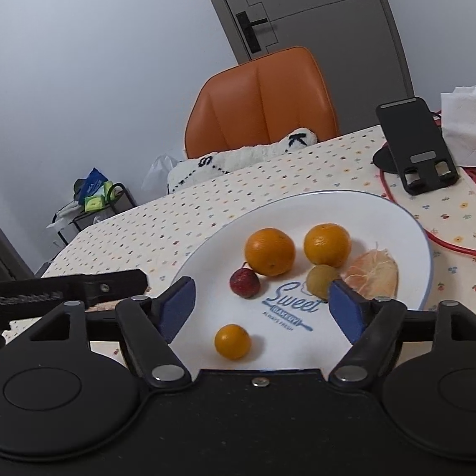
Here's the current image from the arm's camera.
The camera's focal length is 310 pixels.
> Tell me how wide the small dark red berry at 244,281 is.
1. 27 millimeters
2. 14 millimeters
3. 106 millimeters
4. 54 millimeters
1.
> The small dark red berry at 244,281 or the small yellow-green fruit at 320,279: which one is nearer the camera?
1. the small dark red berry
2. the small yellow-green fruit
2.
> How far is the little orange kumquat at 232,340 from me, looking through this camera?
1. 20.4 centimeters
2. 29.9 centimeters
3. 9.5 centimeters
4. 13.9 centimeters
1.
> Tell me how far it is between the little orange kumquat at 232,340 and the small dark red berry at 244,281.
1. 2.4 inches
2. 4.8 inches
1.
